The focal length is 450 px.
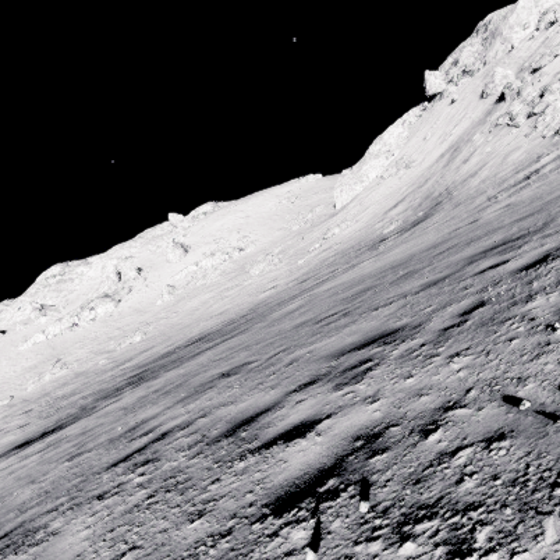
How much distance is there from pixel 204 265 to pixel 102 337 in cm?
1278

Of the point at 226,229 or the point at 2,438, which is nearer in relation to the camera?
the point at 2,438

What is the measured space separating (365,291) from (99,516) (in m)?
7.57

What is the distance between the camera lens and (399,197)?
35.7 metres

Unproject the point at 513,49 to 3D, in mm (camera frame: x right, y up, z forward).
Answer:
(21810, 21584, 37512)

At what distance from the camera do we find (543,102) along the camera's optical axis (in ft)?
77.5

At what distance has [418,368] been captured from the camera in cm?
386

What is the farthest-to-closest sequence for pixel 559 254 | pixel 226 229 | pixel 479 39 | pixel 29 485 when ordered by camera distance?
pixel 226 229 → pixel 479 39 → pixel 29 485 → pixel 559 254

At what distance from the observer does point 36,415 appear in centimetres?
3091

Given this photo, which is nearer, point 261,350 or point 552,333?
point 552,333

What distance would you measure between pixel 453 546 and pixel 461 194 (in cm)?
2514

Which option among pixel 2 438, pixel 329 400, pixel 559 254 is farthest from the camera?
pixel 2 438

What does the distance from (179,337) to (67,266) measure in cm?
4752

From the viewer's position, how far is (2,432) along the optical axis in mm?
31297

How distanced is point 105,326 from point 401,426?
5292cm

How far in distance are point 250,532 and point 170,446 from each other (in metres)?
3.08

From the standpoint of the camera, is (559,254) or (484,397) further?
(559,254)

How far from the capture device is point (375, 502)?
92.9 inches

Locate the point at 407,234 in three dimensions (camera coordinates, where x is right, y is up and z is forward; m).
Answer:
(6.79, 2.43, 22.70)

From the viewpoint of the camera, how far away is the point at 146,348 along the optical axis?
37.7 metres

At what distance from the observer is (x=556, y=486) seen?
1748mm

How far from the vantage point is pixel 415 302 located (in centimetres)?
647

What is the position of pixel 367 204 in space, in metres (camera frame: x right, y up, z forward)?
(8.62, 7.48, 42.21)
